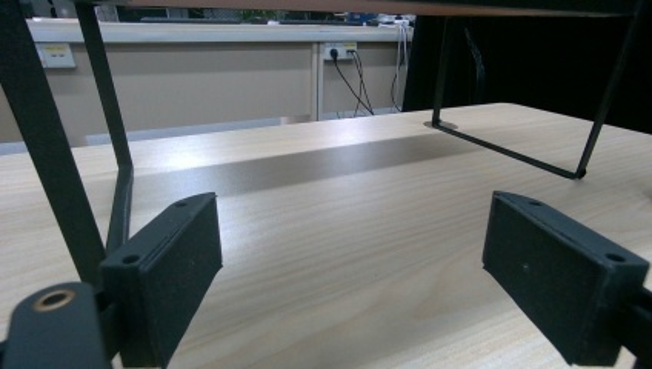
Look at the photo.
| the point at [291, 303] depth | 0.14m |
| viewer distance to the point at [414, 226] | 0.20m |
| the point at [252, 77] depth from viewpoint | 1.35m |
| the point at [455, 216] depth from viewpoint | 0.22m |
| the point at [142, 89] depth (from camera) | 1.18m |
